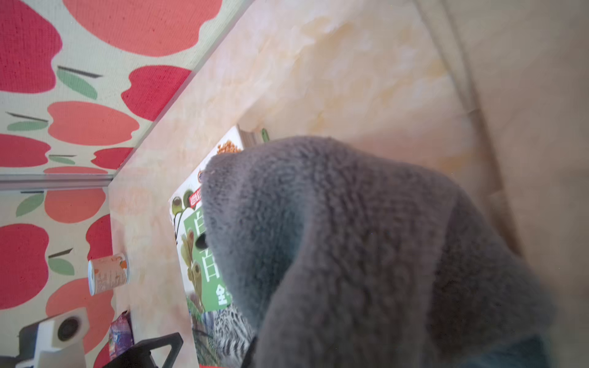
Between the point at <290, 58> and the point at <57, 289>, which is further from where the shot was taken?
Farther: the point at <57, 289>
